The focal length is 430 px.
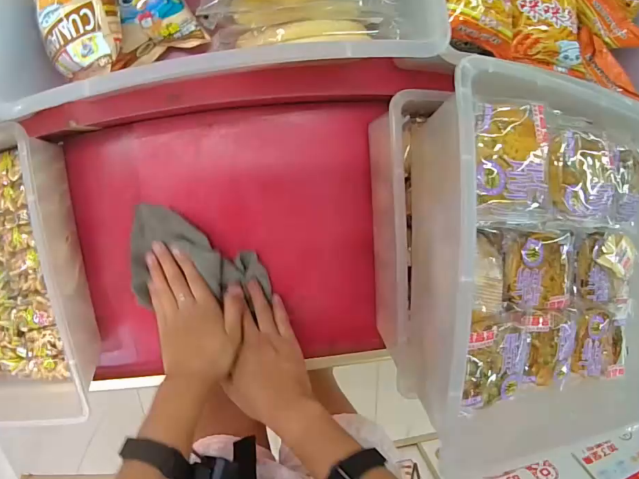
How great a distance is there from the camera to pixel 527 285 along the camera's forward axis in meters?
0.358

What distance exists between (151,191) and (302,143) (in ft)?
0.572

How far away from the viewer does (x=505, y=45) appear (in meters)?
0.306

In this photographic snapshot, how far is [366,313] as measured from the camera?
1.674ft

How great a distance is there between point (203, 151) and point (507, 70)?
1.035 feet

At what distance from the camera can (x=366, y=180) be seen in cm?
48.3

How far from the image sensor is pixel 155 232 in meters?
0.447

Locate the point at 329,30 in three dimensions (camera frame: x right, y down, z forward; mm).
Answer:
(11, -153, 282)

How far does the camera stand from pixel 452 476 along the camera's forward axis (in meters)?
1.196

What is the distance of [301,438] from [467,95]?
1.040 ft

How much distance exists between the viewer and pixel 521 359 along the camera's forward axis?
340 millimetres

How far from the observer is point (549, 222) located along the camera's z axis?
32.2cm

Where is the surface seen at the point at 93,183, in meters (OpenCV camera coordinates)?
(-0.250, -0.072, 0.429)

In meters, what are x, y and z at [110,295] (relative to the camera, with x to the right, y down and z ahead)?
(-0.250, 0.062, 0.461)

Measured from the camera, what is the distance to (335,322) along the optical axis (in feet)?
1.676
